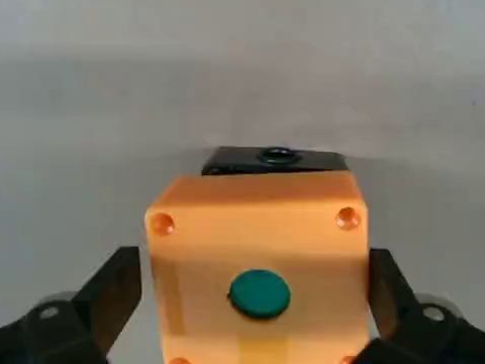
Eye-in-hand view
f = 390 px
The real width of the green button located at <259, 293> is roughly two centimetres.
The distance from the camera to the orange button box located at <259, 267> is thirteen centimetres.
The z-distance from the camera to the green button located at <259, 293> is thirteen centimetres.
